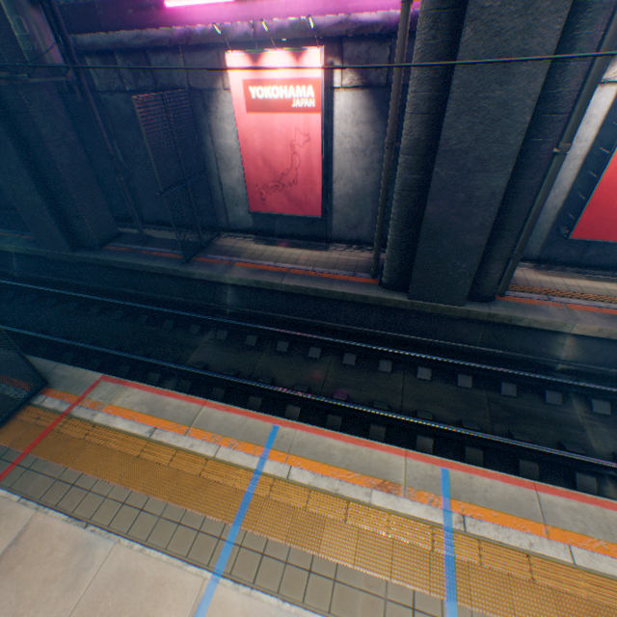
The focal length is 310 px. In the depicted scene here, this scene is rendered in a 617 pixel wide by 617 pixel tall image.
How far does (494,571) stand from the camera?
13.6ft

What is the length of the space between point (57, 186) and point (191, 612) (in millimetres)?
12613

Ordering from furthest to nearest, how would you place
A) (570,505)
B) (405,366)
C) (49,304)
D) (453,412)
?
(49,304)
(405,366)
(453,412)
(570,505)

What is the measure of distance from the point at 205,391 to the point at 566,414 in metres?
8.82

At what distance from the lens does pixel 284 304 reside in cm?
1016

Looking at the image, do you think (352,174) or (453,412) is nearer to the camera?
(453,412)

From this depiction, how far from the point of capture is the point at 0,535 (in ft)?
15.2

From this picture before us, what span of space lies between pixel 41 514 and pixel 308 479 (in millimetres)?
4205

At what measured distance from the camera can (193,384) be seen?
27.0ft

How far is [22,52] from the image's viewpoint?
8.84m

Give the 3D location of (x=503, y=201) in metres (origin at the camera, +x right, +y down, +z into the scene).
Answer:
(4.47, -2.44, 7.07)

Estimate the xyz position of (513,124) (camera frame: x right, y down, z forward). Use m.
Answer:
(3.92, -3.51, 5.90)

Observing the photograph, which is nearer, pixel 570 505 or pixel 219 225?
pixel 570 505

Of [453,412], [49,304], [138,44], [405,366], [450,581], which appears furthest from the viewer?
[49,304]

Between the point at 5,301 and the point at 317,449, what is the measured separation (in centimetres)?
1338

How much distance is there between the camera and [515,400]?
7605 mm

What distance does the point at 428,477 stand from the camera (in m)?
5.12

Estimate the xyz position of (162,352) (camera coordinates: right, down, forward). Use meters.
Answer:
(-4.39, 1.32, 9.27)

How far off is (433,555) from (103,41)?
14.9m

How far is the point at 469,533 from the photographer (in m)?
4.50

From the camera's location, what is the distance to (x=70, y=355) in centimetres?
910

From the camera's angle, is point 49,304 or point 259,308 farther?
point 49,304

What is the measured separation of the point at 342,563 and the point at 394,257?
6920 millimetres
